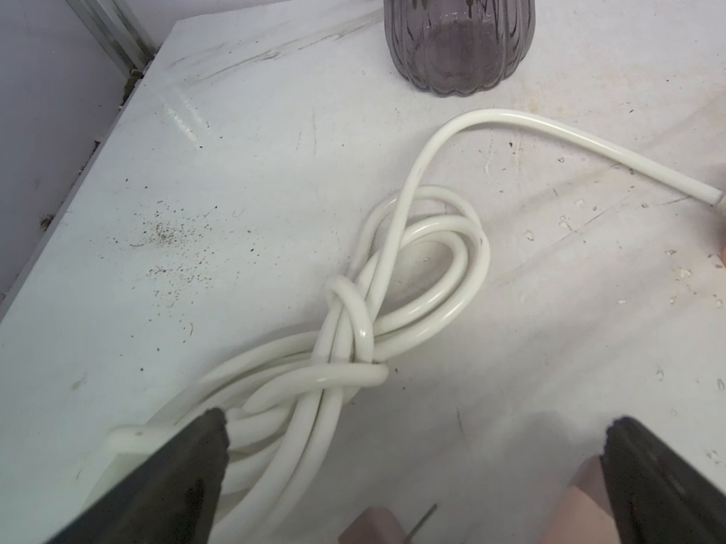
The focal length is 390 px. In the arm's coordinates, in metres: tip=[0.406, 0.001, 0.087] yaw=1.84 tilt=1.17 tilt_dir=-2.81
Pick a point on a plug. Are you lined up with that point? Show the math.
Plug: pixel (379, 540)
Where the gripper would land if lowered vertically: (448, 484)
Error right in the picture ≈ -0.020 m
Error up in the picture ≈ -0.016 m
Picture right, in the arm's axes = (cos(yaw), sin(yaw)) = (cos(1.84), sin(1.84)) = (-0.266, 0.964)
Picture up, in the arm's axes = (-sin(yaw), cos(yaw)) = (-0.964, -0.266)
Move = error right * picture right + error up * picture up = -0.020 * (-0.266, 0.964) + (-0.016) * (-0.964, -0.266) = (0.021, -0.015) m
Goal = tip + move = (0.406, 0.001) + (0.021, -0.015) = (0.427, -0.014) m
Distance to move = sqrt(0.021^2 + (-0.015)^2) = 0.026 m
Lined up (within 0.02 m)? 0.026 >= 0.02, so no
